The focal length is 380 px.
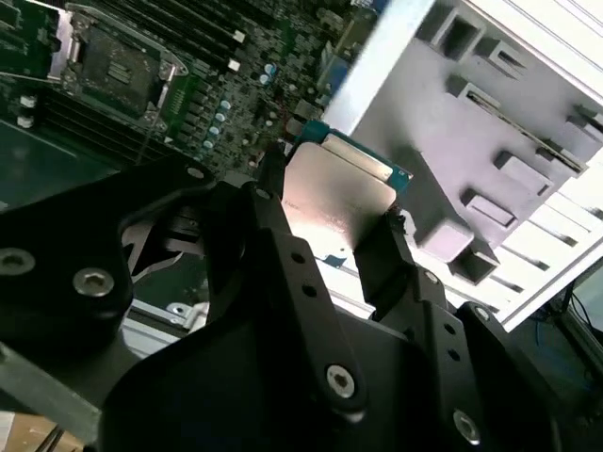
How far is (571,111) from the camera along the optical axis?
33.1cm

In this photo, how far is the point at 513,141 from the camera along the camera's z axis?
34.8 cm

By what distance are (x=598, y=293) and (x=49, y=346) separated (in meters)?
1.712

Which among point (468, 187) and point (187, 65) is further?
point (468, 187)

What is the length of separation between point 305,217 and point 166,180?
61 mm

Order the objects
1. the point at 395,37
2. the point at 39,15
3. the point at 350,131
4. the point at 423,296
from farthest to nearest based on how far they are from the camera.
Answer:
the point at 39,15
the point at 350,131
the point at 395,37
the point at 423,296

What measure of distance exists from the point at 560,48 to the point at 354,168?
0.966 feet

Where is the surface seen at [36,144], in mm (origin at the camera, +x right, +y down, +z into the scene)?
(-244, -74, 342)

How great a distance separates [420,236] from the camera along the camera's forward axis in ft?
0.824

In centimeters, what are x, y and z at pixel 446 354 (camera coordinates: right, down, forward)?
(3.2, 2.9, 8.2)

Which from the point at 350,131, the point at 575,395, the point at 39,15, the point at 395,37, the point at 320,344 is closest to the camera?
the point at 320,344

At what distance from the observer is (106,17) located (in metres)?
0.297

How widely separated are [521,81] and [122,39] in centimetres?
33.9

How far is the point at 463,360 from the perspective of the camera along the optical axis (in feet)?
0.274

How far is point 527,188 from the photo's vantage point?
14.58 inches

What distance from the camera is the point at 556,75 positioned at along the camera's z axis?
31.7 centimetres

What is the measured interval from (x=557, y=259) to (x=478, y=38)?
286 mm

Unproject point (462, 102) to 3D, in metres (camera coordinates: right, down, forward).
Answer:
(0.145, -0.109, 0.332)

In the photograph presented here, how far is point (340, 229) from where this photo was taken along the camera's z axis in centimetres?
14.9

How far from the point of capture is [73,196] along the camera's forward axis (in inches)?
3.13

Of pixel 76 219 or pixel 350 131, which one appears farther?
pixel 350 131

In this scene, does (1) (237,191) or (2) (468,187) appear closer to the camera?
(1) (237,191)
